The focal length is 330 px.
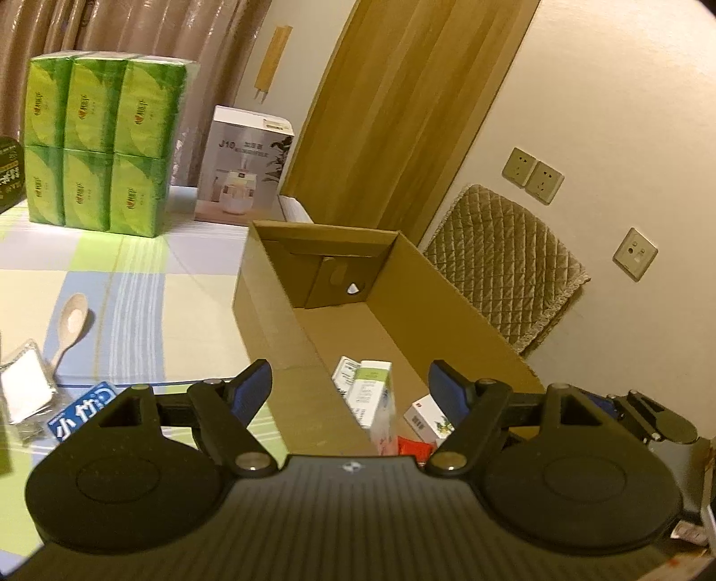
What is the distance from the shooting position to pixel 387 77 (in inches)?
25.03

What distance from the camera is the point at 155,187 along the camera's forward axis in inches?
15.63

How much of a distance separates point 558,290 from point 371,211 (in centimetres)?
51.5

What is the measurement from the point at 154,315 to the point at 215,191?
24.9 centimetres

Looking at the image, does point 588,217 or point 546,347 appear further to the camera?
point 546,347

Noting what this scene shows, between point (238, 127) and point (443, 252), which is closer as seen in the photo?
point (238, 127)

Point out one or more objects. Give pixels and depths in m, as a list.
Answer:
- pale spoon (71, 324): 0.265 m

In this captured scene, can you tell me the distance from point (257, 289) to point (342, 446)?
0.175 m

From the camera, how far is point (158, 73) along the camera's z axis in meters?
0.297

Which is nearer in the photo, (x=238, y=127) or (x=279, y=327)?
(x=279, y=327)

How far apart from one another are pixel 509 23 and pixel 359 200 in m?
0.681

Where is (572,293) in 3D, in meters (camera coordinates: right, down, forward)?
(0.467, 0.016, 0.607)

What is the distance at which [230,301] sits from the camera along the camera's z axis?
413mm

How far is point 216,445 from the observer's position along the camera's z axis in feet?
0.212

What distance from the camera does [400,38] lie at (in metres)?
0.577

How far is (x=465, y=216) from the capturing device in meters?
0.845

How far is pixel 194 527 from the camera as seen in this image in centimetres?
4.0

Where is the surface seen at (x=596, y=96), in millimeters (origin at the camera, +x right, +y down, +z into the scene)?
(595, -464, 560)
